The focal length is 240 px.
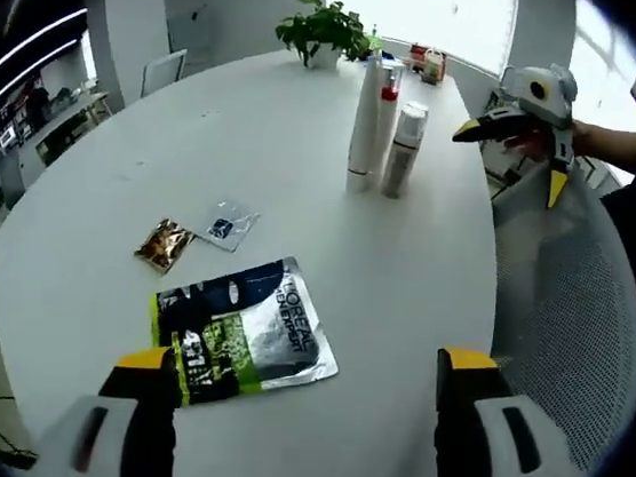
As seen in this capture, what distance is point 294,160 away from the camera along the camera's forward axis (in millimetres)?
356

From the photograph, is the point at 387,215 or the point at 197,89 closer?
the point at 387,215

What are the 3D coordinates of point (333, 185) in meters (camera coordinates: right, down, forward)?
(0.021, -0.071, 0.321)

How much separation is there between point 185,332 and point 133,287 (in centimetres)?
9.3

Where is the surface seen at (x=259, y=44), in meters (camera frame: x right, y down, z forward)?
(-0.632, -2.235, 2.040)

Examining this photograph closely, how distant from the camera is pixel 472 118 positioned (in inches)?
70.71

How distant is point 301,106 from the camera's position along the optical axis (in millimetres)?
505

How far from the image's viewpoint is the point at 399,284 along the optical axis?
234 millimetres

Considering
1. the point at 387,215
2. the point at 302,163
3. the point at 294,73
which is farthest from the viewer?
the point at 294,73

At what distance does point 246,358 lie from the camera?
17.6 cm

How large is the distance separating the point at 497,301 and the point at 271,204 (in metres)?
0.315

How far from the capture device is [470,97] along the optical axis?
166.3cm

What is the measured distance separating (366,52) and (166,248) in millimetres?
1386

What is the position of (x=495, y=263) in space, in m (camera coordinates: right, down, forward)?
(0.236, 0.032, 0.255)

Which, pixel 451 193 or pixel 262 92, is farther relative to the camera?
pixel 262 92

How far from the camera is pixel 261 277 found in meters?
0.227

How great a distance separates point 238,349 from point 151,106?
0.827 m

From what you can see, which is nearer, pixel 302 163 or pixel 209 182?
pixel 209 182

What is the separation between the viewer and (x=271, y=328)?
194mm

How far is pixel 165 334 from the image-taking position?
18.1cm

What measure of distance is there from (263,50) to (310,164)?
2760 mm

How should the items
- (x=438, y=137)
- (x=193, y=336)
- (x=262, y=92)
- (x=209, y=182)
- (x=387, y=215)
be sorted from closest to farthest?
(x=193, y=336) < (x=387, y=215) < (x=209, y=182) < (x=438, y=137) < (x=262, y=92)
